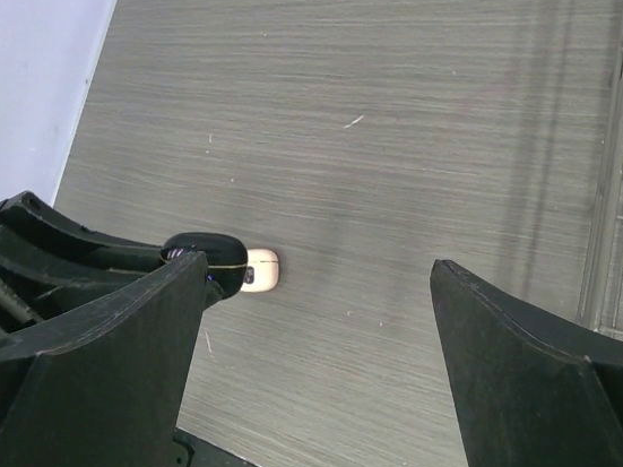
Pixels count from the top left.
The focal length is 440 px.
Question: closer to camera: the surface at <390, 257> or the surface at <557, 416>?
Answer: the surface at <557, 416>

Question: Which is nearer to us in this shot, the surface at <262, 77> or the surface at <404, 143>?
Answer: the surface at <404, 143>

Question: Kindly provide the distance between the surface at <404, 143> and the surface at <390, 257>.
Answer: 11.8cm

Question: Kindly provide the distance between the surface at <164, 214> and the surface at <415, 27>.
Answer: 36.7cm

Question: Please compute the straight-line distance between the surface at <557, 416> and the surface at <314, 241>.
Answer: 40.3cm

